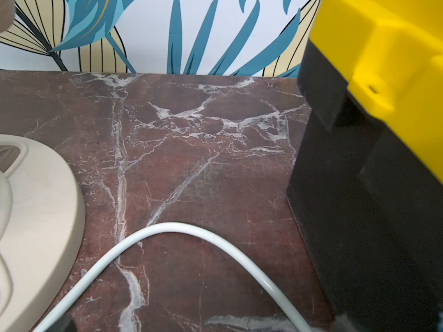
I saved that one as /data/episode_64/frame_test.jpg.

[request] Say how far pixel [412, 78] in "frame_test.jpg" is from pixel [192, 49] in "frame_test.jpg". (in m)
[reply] They're about 0.364 m apart.
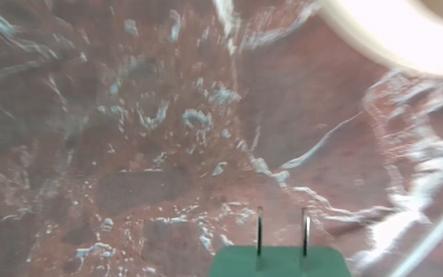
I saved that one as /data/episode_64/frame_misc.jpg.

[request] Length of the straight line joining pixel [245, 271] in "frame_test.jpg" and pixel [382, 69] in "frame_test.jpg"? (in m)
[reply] Roughly 0.148 m.
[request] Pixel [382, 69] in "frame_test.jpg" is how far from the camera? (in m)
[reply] Maybe 0.114 m.
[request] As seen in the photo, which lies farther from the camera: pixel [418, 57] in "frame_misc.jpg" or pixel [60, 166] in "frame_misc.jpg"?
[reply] I'd go with pixel [60, 166] in "frame_misc.jpg".
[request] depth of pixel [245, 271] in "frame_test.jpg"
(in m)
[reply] The camera is 0.200 m from pixel [245, 271] in "frame_test.jpg".
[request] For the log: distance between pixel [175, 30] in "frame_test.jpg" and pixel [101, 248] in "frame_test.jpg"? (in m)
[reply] They're about 0.318 m apart.
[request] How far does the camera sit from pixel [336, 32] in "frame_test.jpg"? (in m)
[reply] It's roughly 0.138 m from the lens.
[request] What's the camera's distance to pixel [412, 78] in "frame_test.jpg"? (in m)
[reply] Its depth is about 0.101 m.
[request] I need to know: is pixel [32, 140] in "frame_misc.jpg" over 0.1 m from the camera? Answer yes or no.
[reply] Yes
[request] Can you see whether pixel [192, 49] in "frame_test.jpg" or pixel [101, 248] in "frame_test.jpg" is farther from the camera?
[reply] Pixel [192, 49] in "frame_test.jpg", it's more distant.
